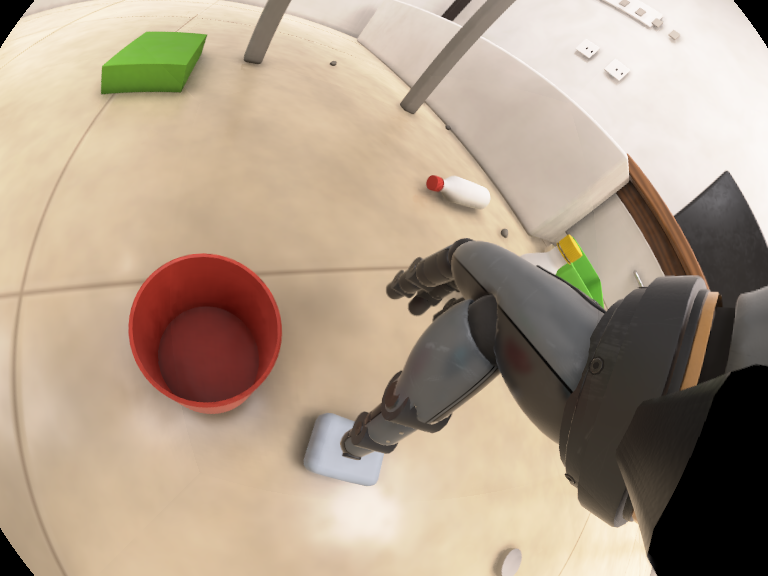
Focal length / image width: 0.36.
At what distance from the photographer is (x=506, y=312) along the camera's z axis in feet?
0.241

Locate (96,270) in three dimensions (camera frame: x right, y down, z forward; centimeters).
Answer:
(-24.6, -1.5, 14.0)

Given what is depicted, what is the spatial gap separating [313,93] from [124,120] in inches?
16.36

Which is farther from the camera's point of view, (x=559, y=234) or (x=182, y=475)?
(x=559, y=234)

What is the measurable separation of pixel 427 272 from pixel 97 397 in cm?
25.3

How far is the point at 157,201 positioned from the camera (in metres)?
0.202

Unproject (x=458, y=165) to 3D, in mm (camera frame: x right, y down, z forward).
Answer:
(219, -360, 727)

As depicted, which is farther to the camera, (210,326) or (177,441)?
(210,326)

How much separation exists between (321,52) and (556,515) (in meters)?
1.471

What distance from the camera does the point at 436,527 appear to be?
192 mm

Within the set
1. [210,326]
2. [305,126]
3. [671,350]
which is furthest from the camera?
[305,126]

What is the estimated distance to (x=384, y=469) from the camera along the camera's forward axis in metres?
0.205

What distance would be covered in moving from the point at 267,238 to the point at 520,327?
0.256m

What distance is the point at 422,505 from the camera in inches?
7.88

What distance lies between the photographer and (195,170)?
24.4 centimetres

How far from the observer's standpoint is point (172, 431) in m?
0.133

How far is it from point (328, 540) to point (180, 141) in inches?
17.97

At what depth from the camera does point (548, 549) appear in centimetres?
22.7

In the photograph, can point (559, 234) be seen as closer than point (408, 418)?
No

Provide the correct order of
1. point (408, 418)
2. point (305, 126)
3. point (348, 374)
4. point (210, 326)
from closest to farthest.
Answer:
point (408, 418), point (210, 326), point (348, 374), point (305, 126)

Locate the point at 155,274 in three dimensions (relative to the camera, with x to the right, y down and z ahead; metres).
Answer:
(-0.129, -0.008, 0.116)

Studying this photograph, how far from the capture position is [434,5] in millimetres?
1308

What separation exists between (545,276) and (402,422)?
75mm
